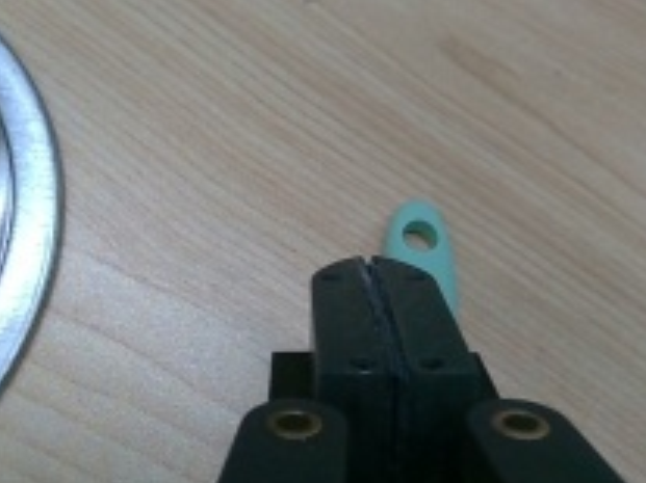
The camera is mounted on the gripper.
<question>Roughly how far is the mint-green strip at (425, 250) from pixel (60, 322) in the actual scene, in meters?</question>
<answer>Approx. 0.078 m.</answer>
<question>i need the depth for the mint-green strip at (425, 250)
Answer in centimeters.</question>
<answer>Approx. 15.0 cm.</answer>
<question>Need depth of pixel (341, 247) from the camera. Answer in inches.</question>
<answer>Approx. 5.8 in.</answer>
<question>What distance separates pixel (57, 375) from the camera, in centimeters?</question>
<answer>Approx. 13.0 cm.</answer>
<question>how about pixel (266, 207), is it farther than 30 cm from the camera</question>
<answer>No.</answer>
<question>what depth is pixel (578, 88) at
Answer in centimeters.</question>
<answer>Approx. 17.1 cm.</answer>
